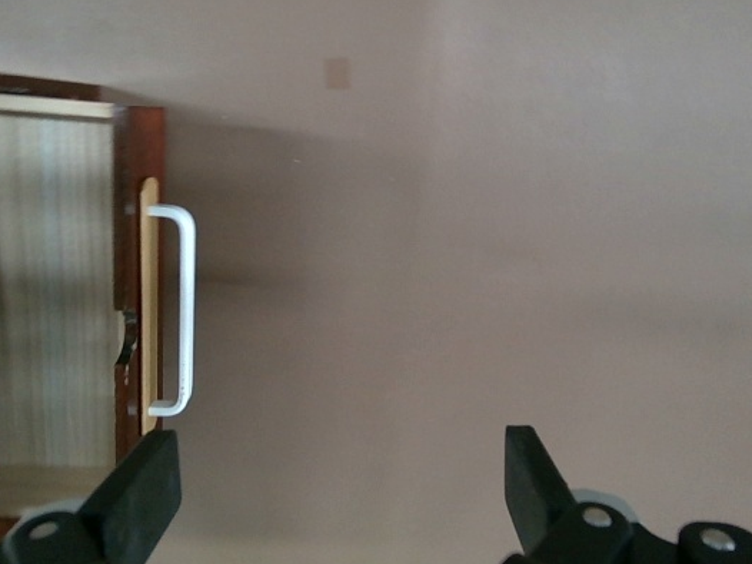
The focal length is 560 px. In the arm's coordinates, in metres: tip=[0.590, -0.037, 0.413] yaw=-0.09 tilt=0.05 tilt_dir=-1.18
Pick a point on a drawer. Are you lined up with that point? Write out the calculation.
Drawer: at (39, 309)
Going straight down, the gripper lands at: (354, 197)
Offset right in the picture ≈ -0.258 m
Offset up in the picture ≈ -0.067 m
Picture right, in the arm's axes = (cos(yaw), sin(yaw)) = (cos(-0.09), sin(-0.09)) = (0.996, -0.090)
Picture up, in the arm's axes = (-sin(yaw), cos(yaw)) = (0.090, 0.996)
Move = offset right * picture right + offset up * picture up = -0.258 * (0.996, -0.090) + (-0.067) * (0.090, 0.996) = (-0.263, -0.044) m
New position = tip + move = (0.590, -0.037) + (-0.263, -0.044) = (0.327, -0.081) m
Distance to move = sqrt((-0.263)^2 + (-0.044)^2) = 0.267 m
Lined up (within 0.02 m)? 0.267 >= 0.02, so no
